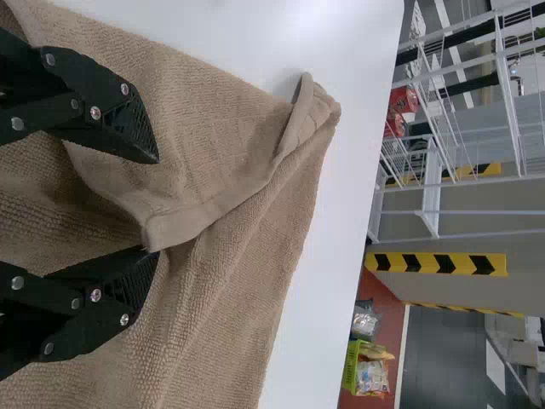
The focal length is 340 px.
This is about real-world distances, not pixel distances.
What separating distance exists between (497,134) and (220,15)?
2.305m

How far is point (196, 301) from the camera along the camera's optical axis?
0.217 m

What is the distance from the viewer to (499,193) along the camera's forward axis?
195.2cm

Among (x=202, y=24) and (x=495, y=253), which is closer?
(x=202, y=24)

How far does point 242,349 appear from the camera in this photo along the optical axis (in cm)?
26.9

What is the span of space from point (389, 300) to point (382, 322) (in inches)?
7.98

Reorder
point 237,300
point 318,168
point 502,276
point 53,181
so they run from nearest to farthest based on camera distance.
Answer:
1. point 53,181
2. point 237,300
3. point 318,168
4. point 502,276

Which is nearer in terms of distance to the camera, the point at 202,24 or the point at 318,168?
the point at 202,24

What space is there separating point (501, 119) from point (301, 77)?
2.371 m

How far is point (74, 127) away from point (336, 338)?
347 mm

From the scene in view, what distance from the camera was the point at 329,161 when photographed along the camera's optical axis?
1.353 feet

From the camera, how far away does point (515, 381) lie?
734.0 cm

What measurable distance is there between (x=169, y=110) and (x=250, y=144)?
0.081m

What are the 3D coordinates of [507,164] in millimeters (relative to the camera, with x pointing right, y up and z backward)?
(1402, 229, -2013)

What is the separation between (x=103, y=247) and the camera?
7.81 inches

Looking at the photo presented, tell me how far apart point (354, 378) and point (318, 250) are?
5.077 ft

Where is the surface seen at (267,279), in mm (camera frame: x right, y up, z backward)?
(-8, -68, -299)

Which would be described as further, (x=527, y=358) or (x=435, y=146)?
(x=527, y=358)

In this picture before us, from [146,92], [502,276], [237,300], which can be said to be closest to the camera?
[146,92]

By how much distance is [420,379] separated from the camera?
289.3 cm

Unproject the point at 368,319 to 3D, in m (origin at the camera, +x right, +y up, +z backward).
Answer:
(0.526, -0.669, -1.914)

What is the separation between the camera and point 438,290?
2.258 meters

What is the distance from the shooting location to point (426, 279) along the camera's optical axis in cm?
215.6
